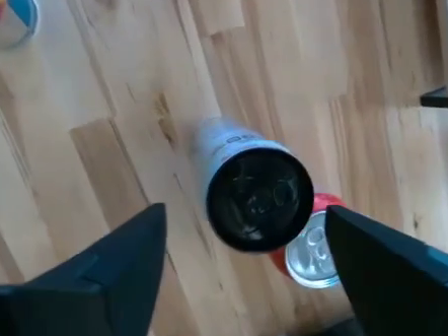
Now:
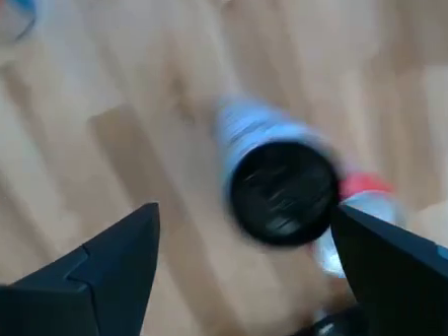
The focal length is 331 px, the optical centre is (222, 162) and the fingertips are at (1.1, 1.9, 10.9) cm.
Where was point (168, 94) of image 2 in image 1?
[151, 113]
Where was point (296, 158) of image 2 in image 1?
[274, 166]
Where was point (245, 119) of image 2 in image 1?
[227, 134]
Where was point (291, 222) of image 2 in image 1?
[264, 228]
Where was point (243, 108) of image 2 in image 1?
[224, 126]
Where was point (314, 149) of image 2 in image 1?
[292, 158]
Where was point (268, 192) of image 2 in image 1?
[245, 197]
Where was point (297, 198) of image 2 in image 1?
[271, 205]
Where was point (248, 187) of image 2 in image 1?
[228, 191]
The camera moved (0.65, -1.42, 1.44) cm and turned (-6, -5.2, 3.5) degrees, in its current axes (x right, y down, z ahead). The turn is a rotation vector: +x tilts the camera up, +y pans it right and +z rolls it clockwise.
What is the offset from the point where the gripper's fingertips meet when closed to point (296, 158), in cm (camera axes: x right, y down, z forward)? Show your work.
Match in image 1: (274, 166)
Lens distortion: small
Without the rotation = (274, 166) rotated by (6, 5.2, -3.5) degrees = (305, 127)
Shift in y = 127 − 158 = -31 px
Pixels from centre = 127 − 162 = -35 px
Depth = (focal length × move down − pixels from centre × move ahead) ÷ shift = (331 × (-1.42) − (-35) × 1.44) ÷ (-31) = (-470.02 − (-50.4)) ÷ (-31) = -419.62 ÷ (-31) = 13.5 cm
Right of the camera = (x − centre x) × depth ÷ focal length = (296 − 222) × 13.5 ÷ 331 = 3.0 cm
Down from the camera = (y − centre y) × depth ÷ focal length = (158 − 162) × 13.5 ÷ 331 = -0.2 cm
Offset = (right, down, depth) − fingertips = (3.0, -0.2, 13.5) − (1.1, 1.9, 10.9) = (1.9, -2.1, 2.6) cm
Would the fingertips close on that exact spot? no
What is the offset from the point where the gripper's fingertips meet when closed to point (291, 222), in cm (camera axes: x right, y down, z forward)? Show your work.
Match in image 1: (264, 228)
Lens distortion: small
Without the rotation = (264, 228) rotated by (6, 5.2, -3.5) degrees = (297, 190)
Shift in y = 190 − 222 = -32 px
Pixels from centre = 190 − 162 = 28 px
Depth = (focal length × move down − pixels from centre × move ahead) ÷ shift = (331 × (-1.42) − 28 × 1.44) ÷ (-32) = (-470.02 − 40.32) ÷ (-32) = -510.34 ÷ (-32) = 15.9 cm
Right of the camera = (x − centre x) × depth ÷ focal length = (291 − 222) × 15.9 ÷ 331 = 3.3 cm
Down from the camera = (y − centre y) × depth ÷ focal length = (222 − 162) × 15.9 ÷ 331 = 2.9 cm
Offset = (right, down, depth) − fingertips = (3.3, 2.9, 15.9) − (1.1, 1.9, 10.9) = (2.2, 1.0, 5.0) cm
Would the fingertips close on that exact spot? no
